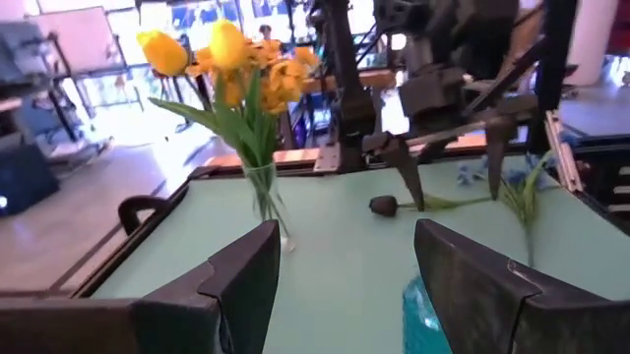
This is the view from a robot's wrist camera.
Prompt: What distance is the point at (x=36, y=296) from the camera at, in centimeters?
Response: Approximately 169.0 cm

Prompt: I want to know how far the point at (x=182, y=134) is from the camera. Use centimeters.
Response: Approximately 406.6 cm

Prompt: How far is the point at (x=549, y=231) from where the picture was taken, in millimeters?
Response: Approximately 439 mm

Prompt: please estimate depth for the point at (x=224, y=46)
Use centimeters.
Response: Approximately 29.3 cm

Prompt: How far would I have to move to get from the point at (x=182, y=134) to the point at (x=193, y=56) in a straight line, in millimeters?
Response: Approximately 4096 mm

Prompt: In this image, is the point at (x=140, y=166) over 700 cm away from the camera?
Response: No

